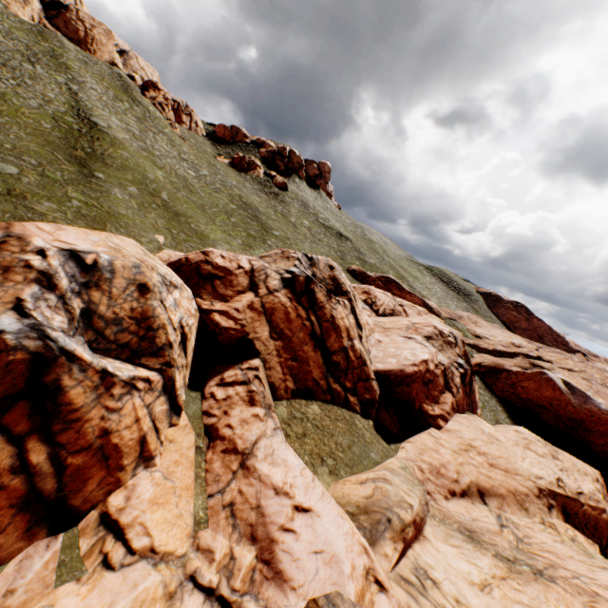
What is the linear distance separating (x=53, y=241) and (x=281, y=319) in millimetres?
12135

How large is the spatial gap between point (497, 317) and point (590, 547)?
6576 centimetres

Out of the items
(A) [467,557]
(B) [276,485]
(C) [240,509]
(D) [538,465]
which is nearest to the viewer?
(C) [240,509]

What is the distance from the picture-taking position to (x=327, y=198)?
2972 inches

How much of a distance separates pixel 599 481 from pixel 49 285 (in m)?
43.2

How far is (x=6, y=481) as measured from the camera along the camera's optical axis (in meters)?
8.05

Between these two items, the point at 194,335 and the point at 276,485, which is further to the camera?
the point at 194,335

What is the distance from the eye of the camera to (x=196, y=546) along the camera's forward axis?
10586mm

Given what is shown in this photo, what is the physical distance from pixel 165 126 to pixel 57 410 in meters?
52.8

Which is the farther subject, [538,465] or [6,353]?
[538,465]

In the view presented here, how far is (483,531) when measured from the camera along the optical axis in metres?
16.3

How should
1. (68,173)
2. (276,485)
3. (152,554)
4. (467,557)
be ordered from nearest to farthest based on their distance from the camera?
1. (152,554)
2. (276,485)
3. (467,557)
4. (68,173)

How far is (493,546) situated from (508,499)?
548cm

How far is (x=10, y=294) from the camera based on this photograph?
876cm

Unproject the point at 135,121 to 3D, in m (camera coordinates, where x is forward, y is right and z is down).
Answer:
(41.84, -23.21, -25.17)

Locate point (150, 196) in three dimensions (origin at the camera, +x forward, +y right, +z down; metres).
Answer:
(29.70, -14.99, -10.54)

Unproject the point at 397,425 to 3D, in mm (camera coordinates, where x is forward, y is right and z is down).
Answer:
(22438, 6907, 8940)

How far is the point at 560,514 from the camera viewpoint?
66.1 ft

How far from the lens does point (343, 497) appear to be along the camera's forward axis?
47.4ft

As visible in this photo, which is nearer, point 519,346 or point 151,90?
point 519,346

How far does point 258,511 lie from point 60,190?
25665 millimetres

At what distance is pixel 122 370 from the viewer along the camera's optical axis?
1118 cm

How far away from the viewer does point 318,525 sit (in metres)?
11.7
